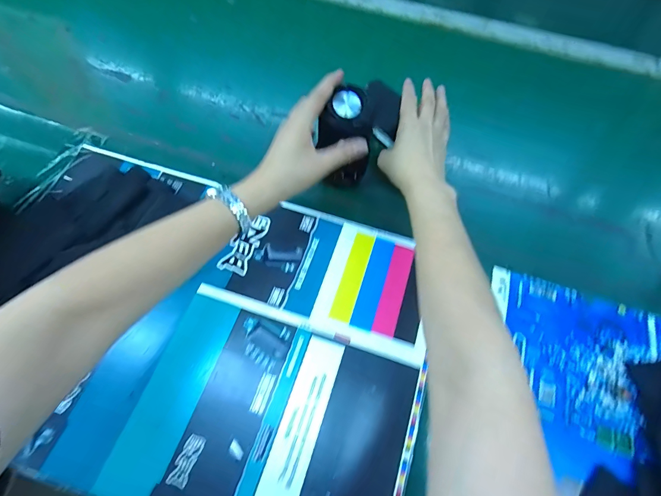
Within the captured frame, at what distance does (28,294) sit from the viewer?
0.273m

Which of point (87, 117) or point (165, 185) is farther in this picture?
point (87, 117)

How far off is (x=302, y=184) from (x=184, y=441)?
0.968ft

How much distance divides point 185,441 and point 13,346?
0.189 meters

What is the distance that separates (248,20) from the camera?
2.380 feet

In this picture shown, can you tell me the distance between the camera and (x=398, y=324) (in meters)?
0.431

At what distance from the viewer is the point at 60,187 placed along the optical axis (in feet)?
1.659

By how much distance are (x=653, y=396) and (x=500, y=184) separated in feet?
1.039

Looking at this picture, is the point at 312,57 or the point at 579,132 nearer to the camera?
the point at 579,132

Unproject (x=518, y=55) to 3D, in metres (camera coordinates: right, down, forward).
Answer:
(0.355, -0.365, 0.680)

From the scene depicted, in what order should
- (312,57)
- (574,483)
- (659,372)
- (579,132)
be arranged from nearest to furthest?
(574,483)
(659,372)
(579,132)
(312,57)

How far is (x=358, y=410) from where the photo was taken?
15.26 inches

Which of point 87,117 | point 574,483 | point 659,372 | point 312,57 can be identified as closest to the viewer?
point 574,483

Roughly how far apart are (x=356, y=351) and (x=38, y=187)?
48.8 centimetres

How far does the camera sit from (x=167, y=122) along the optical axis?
559 mm

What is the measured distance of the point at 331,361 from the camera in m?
0.412

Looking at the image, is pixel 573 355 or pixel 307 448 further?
pixel 573 355

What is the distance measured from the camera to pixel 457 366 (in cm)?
26.5

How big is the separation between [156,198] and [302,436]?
0.357 metres

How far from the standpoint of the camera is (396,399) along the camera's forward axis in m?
0.391

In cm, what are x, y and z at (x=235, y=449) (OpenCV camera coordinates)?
(-9.6, 20.5, 36.6)

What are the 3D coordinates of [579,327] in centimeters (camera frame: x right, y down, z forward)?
(30.1, 9.6, 43.6)

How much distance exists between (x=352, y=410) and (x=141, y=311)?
237 millimetres
